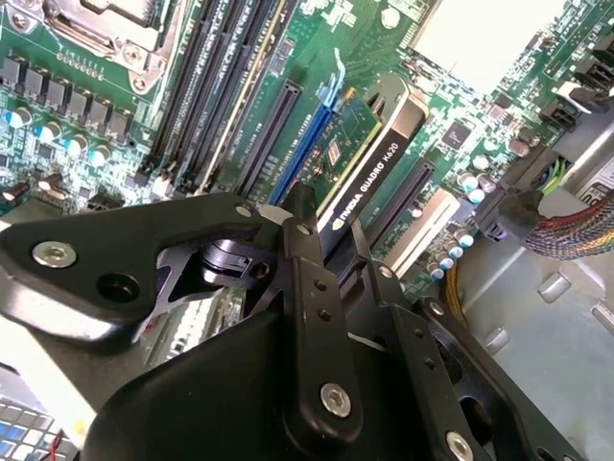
distance from the spot at (94, 66) to the spot at (166, 272) (cm) ... 14.2
estimated depth of the spot at (94, 66) (cm) ... 18.3
the spot at (56, 192) range from camera (cm) ... 21.1
